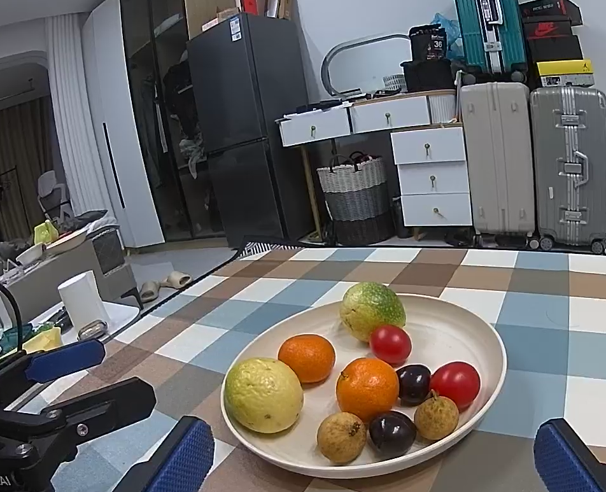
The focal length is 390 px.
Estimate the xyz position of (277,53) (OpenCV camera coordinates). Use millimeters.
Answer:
(-195, -1170, 2173)

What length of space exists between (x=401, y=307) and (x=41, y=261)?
4.678 ft

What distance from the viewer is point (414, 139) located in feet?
5.605

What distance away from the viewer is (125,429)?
10.97 inches

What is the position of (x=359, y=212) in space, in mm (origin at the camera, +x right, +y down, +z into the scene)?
(285, -173, 1972)

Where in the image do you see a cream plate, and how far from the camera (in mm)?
(474, 321), 268 mm

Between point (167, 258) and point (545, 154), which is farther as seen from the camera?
point (167, 258)

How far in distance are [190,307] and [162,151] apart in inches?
102.65

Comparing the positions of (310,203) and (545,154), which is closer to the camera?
(545,154)

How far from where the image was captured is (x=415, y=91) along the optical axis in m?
1.692

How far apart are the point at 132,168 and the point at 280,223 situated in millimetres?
1610

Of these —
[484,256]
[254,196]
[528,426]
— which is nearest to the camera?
[528,426]

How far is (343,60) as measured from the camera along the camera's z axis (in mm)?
2173

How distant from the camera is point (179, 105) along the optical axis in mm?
2550

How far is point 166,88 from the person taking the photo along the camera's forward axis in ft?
8.418

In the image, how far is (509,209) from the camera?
61.59 inches

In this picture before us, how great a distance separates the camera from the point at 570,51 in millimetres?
1272

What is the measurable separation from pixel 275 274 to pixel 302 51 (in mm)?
2204
